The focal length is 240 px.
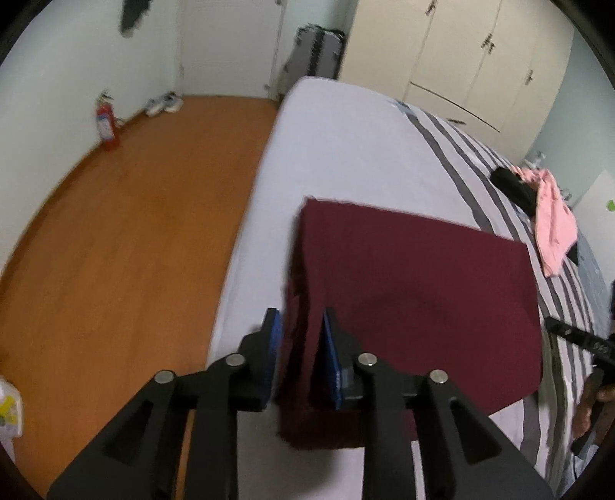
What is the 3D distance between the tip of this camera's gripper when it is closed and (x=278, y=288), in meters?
0.05

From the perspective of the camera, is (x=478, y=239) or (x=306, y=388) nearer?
(x=306, y=388)

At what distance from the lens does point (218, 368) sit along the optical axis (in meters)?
0.07

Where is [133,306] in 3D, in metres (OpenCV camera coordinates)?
(-0.515, 0.165, 0.586)

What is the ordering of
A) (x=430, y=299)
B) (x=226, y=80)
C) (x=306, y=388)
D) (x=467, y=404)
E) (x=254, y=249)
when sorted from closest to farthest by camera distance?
(x=467, y=404), (x=306, y=388), (x=430, y=299), (x=254, y=249), (x=226, y=80)

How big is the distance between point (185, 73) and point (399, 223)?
6.983 feet

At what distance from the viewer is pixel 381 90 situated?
3.448ft

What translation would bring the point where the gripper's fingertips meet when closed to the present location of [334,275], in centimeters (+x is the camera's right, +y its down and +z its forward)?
(2.1, -2.1, 1.5)

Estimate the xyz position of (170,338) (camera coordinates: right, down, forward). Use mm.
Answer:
(-365, 240, 564)

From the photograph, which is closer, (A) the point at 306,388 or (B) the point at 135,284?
(A) the point at 306,388

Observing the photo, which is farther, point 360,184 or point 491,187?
point 491,187

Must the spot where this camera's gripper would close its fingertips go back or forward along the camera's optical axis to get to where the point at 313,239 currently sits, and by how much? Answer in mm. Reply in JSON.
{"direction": "forward", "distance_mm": 31}

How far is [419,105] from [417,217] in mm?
1347

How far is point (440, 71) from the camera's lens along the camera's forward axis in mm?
879

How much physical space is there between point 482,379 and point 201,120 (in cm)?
169.4

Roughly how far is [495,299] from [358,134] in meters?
0.32

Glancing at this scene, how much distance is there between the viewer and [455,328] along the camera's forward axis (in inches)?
5.36

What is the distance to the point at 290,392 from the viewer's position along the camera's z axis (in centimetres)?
9.9

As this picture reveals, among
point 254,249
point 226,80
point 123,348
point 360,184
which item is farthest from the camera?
point 226,80

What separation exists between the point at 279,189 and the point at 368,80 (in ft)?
4.07

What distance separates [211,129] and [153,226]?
0.78m

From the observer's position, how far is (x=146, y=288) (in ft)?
2.06

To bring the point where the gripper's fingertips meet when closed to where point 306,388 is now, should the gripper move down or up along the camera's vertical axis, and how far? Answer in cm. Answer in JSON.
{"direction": "down", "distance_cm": 2.7}

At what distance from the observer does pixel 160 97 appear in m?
1.32

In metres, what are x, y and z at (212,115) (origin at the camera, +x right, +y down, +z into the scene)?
(-0.600, -0.926, 1.337)

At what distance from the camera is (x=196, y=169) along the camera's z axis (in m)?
0.99

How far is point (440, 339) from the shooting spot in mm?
129
